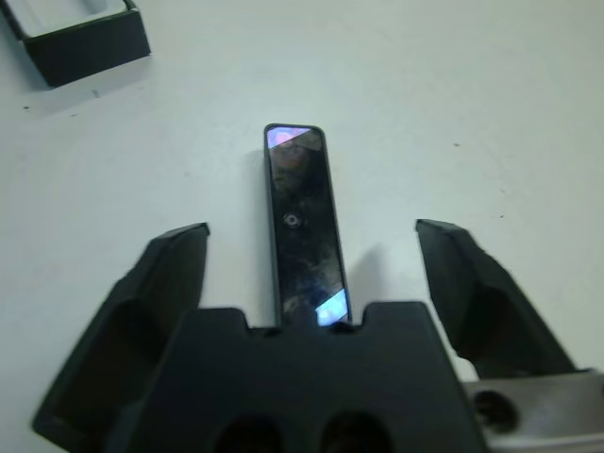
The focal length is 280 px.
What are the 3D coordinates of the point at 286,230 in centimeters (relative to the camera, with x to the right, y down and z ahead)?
(-1.0, -0.4, 10.8)

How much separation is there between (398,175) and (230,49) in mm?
110

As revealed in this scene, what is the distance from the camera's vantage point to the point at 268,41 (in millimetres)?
154

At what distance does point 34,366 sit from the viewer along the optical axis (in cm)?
9.1

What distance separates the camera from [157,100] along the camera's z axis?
5.10 inches

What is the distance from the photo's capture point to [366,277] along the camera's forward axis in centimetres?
12.5

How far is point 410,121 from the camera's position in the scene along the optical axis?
0.157 metres

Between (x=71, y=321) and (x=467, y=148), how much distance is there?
0.664 ft

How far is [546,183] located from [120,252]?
0.739 ft

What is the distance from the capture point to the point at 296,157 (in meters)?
0.120

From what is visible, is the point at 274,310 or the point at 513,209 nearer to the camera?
the point at 274,310

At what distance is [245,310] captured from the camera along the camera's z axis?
11.1cm

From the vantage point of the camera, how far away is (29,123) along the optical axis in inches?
4.50

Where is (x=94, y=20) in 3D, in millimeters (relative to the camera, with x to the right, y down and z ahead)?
(-89, -92, 111)

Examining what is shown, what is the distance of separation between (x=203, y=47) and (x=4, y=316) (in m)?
0.145

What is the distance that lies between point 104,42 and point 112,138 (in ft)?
0.140

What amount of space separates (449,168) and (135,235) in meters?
0.156

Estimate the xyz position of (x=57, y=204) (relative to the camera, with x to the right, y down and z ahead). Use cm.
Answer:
(-9.9, -1.5, 10.7)

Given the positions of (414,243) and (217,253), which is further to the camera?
(414,243)

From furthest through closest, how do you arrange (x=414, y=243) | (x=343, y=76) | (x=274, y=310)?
1. (x=343, y=76)
2. (x=414, y=243)
3. (x=274, y=310)

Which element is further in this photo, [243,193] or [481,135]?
[481,135]

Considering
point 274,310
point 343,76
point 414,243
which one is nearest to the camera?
point 274,310

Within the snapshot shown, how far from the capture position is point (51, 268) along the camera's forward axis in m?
0.101
